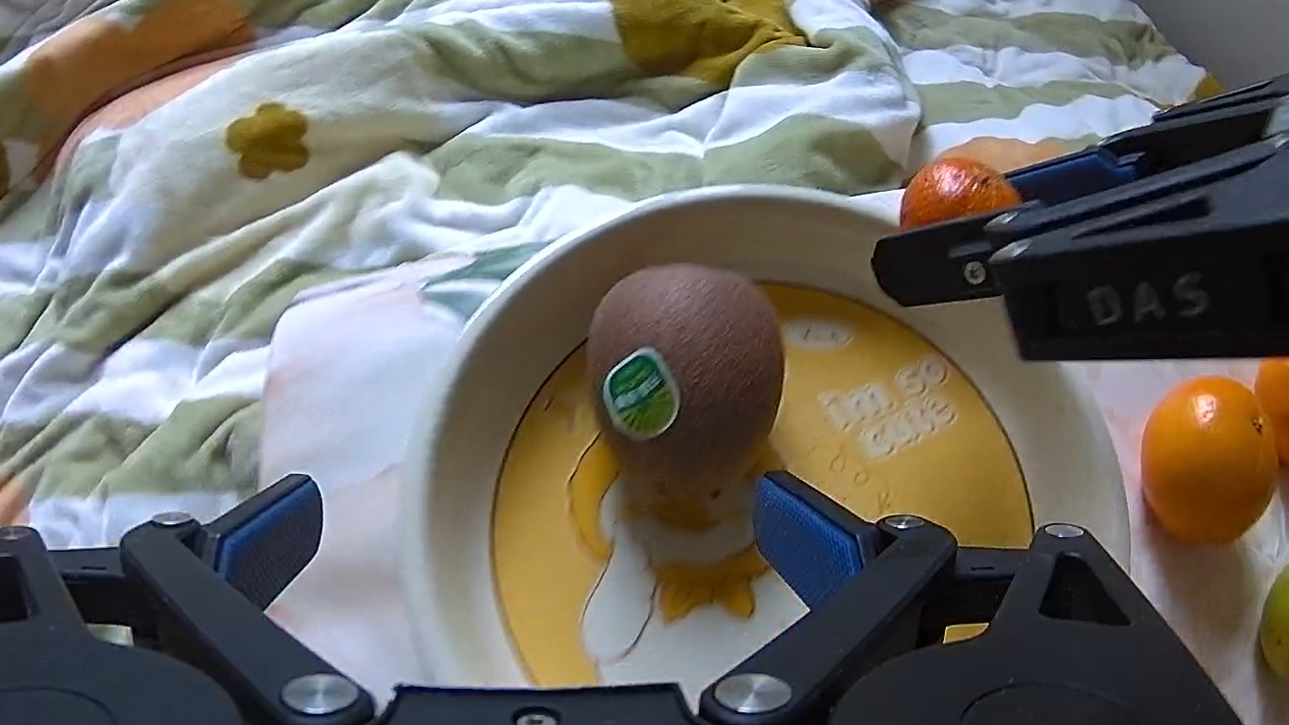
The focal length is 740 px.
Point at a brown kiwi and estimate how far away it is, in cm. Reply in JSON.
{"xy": [708, 323], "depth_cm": 17.9}
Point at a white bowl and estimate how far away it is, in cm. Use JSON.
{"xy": [768, 234], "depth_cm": 22.0}
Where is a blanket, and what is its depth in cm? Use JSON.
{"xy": [145, 118], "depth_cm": 53.3}
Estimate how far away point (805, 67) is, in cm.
50.3
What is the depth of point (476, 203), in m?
0.519
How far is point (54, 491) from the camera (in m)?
0.398
